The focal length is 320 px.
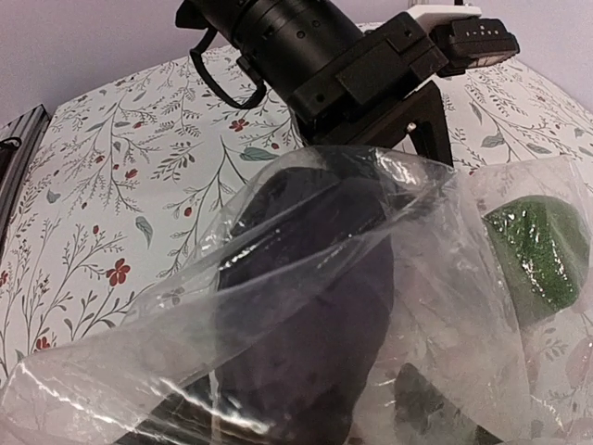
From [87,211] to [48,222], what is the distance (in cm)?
4.5

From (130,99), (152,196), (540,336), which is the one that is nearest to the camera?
(540,336)

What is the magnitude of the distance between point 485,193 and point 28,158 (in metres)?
0.508

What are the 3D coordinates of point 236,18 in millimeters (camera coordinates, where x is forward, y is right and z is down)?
(132, -30, -100)

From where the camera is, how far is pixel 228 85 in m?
0.325

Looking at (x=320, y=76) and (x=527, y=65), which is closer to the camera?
(x=320, y=76)

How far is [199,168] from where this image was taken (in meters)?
0.238

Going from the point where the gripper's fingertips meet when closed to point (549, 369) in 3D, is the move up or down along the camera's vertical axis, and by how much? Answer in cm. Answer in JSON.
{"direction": "down", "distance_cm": 2.8}

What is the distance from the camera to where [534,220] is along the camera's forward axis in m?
0.127

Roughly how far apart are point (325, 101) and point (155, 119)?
0.826ft

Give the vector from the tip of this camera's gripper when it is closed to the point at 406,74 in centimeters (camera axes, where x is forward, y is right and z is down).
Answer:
(1.7, 4.1, -11.0)

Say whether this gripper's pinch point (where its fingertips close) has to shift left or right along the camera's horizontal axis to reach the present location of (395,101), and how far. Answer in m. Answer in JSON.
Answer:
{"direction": "right", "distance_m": 0.043}

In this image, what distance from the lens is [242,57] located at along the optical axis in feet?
0.478

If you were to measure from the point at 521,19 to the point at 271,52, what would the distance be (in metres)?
0.482

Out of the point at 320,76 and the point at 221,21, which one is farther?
the point at 221,21

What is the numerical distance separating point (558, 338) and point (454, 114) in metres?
0.223

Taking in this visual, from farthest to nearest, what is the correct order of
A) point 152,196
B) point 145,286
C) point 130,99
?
point 130,99
point 152,196
point 145,286

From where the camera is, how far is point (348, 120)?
13.4cm

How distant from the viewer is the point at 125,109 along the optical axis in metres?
0.318

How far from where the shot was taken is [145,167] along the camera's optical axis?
24.5cm

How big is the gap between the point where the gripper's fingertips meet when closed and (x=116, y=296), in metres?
0.139

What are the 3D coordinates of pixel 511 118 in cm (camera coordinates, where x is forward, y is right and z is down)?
(27.1, 22.7, -10.9)

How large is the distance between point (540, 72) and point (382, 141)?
44.7 cm

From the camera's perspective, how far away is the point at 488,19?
13.0 cm

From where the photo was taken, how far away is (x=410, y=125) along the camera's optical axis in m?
0.137

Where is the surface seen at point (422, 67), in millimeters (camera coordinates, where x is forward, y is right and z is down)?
(109, 49, -61)
